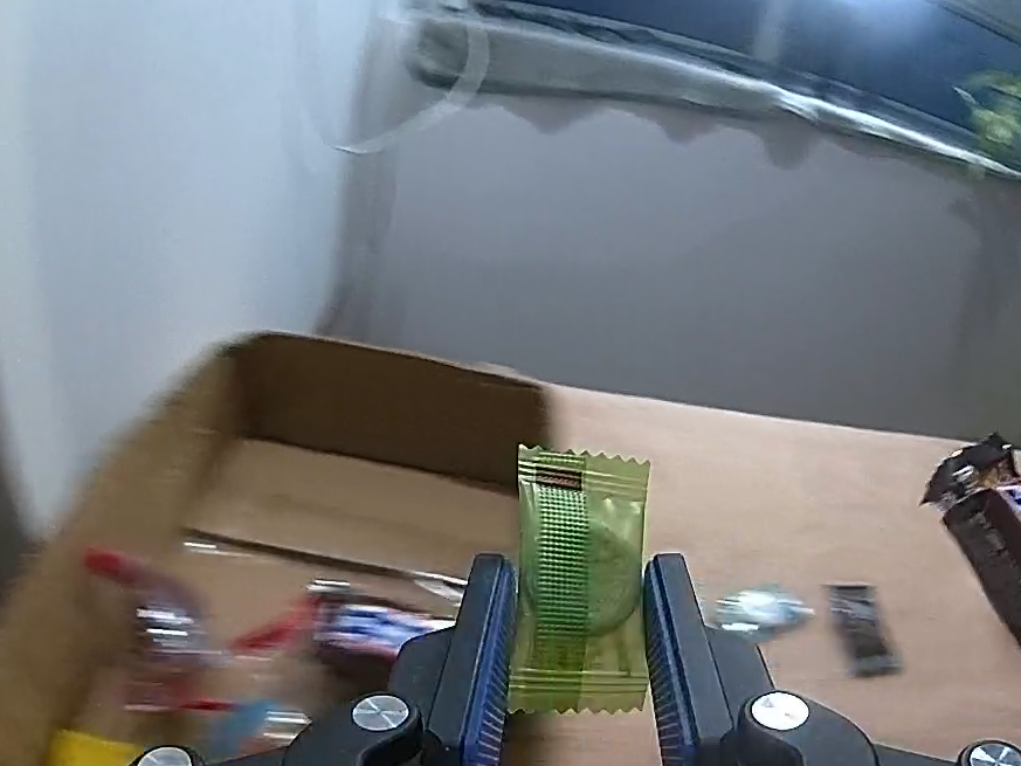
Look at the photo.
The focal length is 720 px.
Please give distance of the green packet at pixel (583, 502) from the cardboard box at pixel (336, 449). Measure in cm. ~25.8 cm.
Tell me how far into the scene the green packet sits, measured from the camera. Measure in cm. ~12.2 cm.
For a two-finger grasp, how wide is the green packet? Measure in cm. ~2.0 cm.
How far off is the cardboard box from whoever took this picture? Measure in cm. ~34.8 cm.
